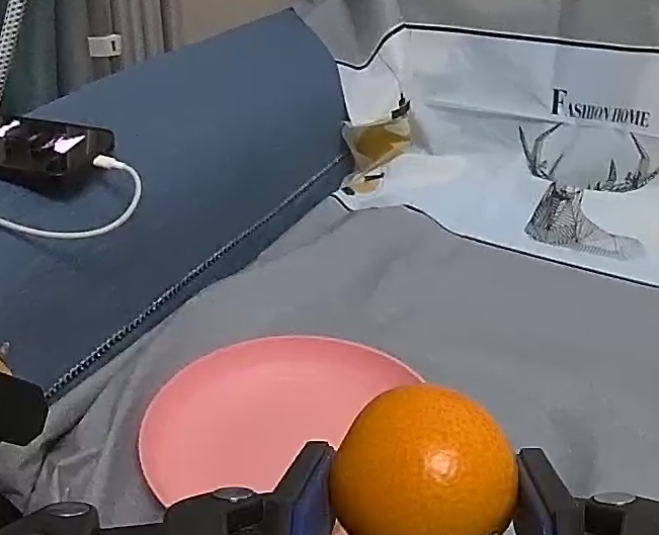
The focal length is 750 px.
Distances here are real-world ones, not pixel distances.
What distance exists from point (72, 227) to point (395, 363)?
244 millimetres

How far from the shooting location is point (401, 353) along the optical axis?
584 mm

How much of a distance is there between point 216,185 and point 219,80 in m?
0.127

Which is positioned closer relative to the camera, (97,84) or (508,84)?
(97,84)

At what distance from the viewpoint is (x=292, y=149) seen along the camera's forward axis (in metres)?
0.744

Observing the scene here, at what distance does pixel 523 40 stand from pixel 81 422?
1.991 ft

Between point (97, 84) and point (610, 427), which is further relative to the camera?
point (97, 84)

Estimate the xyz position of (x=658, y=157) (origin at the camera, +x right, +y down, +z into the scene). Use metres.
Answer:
(0.347, -0.120, 0.749)

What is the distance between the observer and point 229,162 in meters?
0.657

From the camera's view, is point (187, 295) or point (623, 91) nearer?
point (187, 295)

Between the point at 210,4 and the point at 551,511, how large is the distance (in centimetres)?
126.3

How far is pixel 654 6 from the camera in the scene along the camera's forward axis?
28.23 inches

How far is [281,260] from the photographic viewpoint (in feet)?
2.211

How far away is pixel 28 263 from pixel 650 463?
430 millimetres

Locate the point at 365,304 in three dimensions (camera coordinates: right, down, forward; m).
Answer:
(0.031, 0.031, 0.640)

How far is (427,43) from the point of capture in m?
0.833

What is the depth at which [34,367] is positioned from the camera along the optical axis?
47.2cm

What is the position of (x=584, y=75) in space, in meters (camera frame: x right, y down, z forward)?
(0.274, -0.213, 0.778)

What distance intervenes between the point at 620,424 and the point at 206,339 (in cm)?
31.4

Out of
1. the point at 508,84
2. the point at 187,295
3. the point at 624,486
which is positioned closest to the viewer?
the point at 624,486

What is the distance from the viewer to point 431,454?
122mm

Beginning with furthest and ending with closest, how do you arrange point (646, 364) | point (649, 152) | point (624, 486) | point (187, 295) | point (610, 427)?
point (649, 152) > point (187, 295) > point (646, 364) > point (610, 427) > point (624, 486)

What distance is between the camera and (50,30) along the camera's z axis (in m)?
1.009
